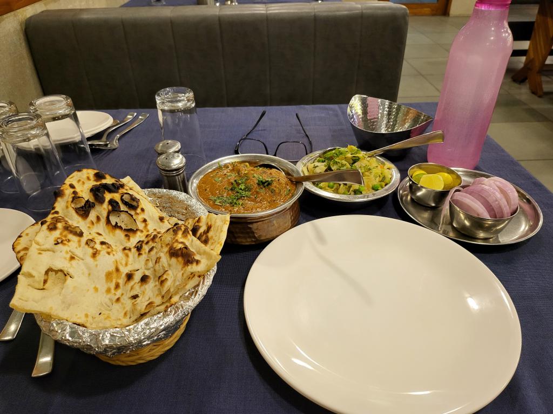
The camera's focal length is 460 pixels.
Quick one: depth of the serving spoon in curry at <321, 176>?
=> about 63.9 cm
I'm wondering whether the aluminum foil lining basket at <147, 324> is less wide than 30 cm. Write 1 for yes and 0 for no.
=> 1
So which is further, the stainless steel thali tray at <506, 236> or the aluminum foil lining basket at <147, 324>?
=> the stainless steel thali tray
Before the grasp: does the charred naan bread at <109, 255> fit within a 10 cm grip aperture? Write 1 for yes and 0 for no.
=> 0
What's the depth of the long steel serving spoon at <404, 143> in this frame?
=> about 74.3 cm
